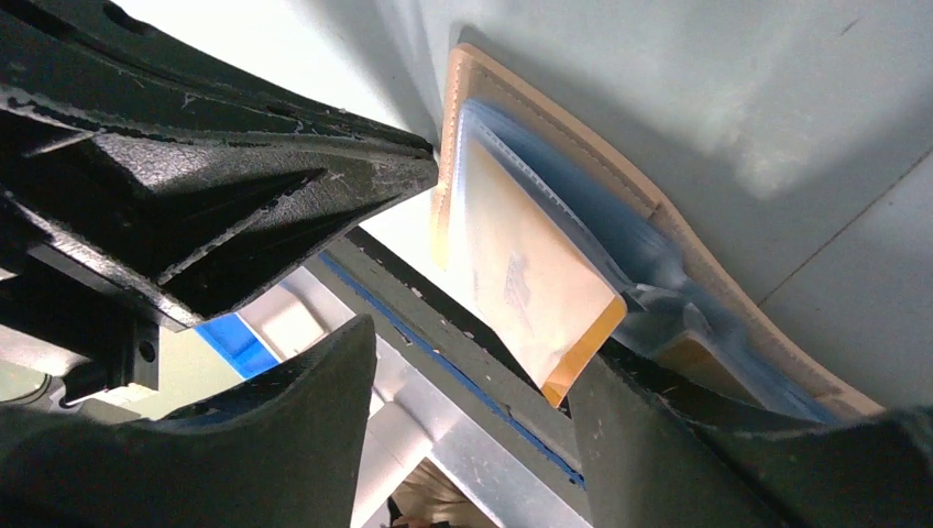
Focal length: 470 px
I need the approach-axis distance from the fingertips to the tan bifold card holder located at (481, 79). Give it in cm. That'd be 2.1 cm.
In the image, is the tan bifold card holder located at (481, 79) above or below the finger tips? The tan bifold card holder located at (481, 79) appears above the finger tips in the image.
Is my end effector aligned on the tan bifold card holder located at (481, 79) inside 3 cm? no
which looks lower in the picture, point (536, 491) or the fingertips Point (536, 491) is lower in the picture.
